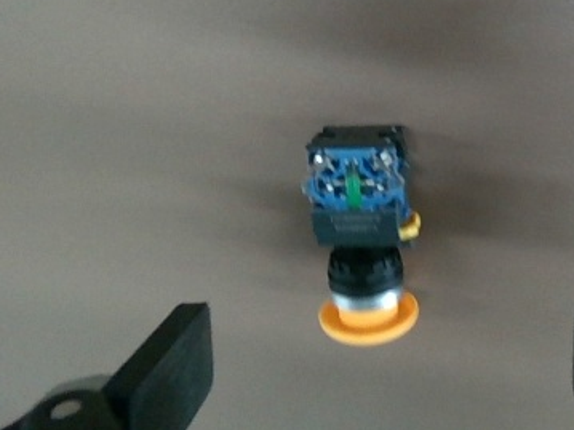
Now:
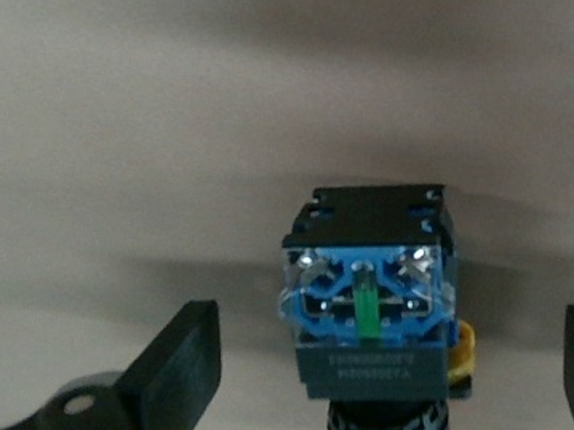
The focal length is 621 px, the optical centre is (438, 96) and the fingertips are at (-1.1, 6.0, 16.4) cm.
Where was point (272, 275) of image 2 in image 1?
[295, 183]
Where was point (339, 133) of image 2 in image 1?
[339, 93]
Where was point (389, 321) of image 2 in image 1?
[366, 196]
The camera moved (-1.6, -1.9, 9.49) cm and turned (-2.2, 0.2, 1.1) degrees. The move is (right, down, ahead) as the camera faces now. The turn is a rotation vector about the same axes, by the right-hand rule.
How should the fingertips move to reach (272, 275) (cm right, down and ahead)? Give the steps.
Match in image 1: (295, 183)
Lens distortion: small
With the camera's turn undone = (295, 183) rotated by (2.2, -0.2, -1.1) degrees = (295, 162)
Shift in y = 162 - 275 = -113 px
Pixels from centre = 162 - 96 = 66 px
Depth = (focal length * move down - pixels from centre * move ahead) / shift = (621 * (-1.9) - 66 * 9.49) / (-113) = (-1179.9 - 626.34) / (-113) = -1806.24 / (-113) = 16.0 cm
Right of the camera = (x - centre x) * depth / focal length = (272 - 438) * 16.0 / 621 = -4.3 cm
Down from the camera = (y - centre y) * depth / focal length = (275 - 96) * 16.0 / 621 = 4.6 cm
From the fingertips = (right, down, depth) - fingertips = (-4.3, 4.6, 16.0) - (-1.1, 6.0, 16.4) = (-3.2, -1.4, -0.4) cm
Is that point where the fingertips would close? maybe
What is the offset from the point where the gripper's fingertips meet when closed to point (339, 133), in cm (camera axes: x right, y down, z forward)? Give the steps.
Match in image 1: (339, 93)
Lens distortion: small
With the camera's turn undone = (339, 93) rotated by (2.2, -0.2, -1.1) degrees = (336, 71)
Shift in y = 71 - 133 = -62 px
Pixels from centre = 71 - 96 = -25 px
Depth = (focal length * move down - pixels from centre * move ahead) / shift = (621 * (-1.9) - (-25) * 9.49) / (-62) = (-1179.9 - (-237.25)) / (-62) = -942.65 / (-62) = 15.2 cm
Right of the camera = (x - centre x) * depth / focal length = (339 - 438) * 15.2 / 621 = -2.4 cm
Down from the camera = (y - centre y) * depth / focal length = (133 - 96) * 15.2 / 621 = 0.9 cm
From the fingertips = (right, down, depth) - fingertips = (-2.4, 0.9, 15.2) - (-1.1, 6.0, 16.4) = (-1.3, -5.1, -1.2) cm
Is that point where the fingertips would close? no
